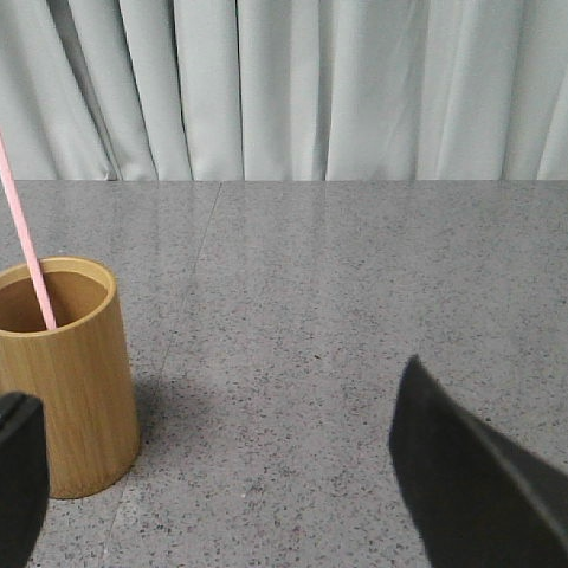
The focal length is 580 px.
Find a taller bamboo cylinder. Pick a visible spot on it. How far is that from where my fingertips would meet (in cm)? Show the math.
Where the fingertips would meet: at (218, 430), depth ~ 11.7 cm
Taller bamboo cylinder: at (59, 373), depth ~ 31.6 cm
Ahead = object depth - fingertip depth = 31.6 - 11.7 = 19.9 cm
Right of the fingertips ~ -8.1 cm
Down from the fingertips ~ 2.4 cm
Total distance = sqrt(ahead**2 + right**2 + down**2) = sqrt(19.9**2 + (-8.1)**2 + 2.4**2) = 21.6 cm
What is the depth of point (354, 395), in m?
0.43
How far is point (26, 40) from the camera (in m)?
0.75
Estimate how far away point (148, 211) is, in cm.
72.3
